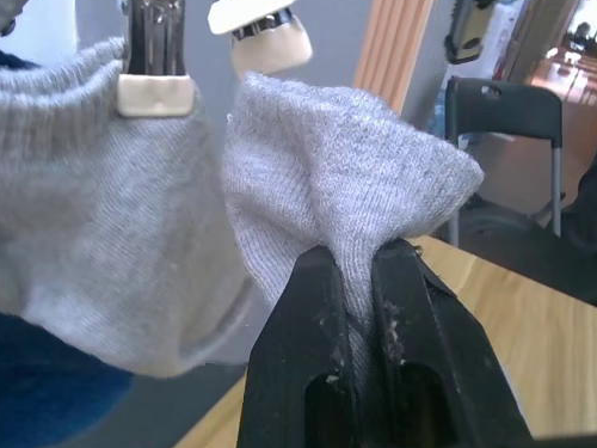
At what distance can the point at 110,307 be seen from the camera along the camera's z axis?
138mm

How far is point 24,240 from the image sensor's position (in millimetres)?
129

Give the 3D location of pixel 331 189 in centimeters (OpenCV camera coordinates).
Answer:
(0.6, -0.6, 8.7)

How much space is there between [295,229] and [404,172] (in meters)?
0.03

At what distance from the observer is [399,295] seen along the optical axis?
0.228 ft

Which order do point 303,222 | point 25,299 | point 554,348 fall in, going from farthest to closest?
point 554,348 > point 25,299 > point 303,222

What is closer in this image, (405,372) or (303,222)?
(405,372)

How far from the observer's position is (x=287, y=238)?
0.328 ft

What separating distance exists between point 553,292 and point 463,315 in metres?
0.47

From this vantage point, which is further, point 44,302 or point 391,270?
point 44,302

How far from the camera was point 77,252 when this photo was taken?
5.24 inches

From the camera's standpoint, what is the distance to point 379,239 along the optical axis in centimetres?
8.2

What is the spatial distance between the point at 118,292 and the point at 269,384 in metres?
0.09

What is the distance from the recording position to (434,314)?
66 millimetres

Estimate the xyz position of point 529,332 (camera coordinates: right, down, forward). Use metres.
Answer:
(0.209, 0.098, 0.411)

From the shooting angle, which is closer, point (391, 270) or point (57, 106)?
point (391, 270)

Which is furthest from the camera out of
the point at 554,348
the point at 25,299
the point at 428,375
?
the point at 554,348

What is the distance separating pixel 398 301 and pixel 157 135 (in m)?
0.09

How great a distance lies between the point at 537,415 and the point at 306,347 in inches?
13.27

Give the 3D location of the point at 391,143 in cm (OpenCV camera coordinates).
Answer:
(1.7, -1.5, 8.7)

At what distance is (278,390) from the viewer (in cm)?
6.0

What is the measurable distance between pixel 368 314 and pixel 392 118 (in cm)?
3.9

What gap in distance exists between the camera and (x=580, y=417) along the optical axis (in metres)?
0.33
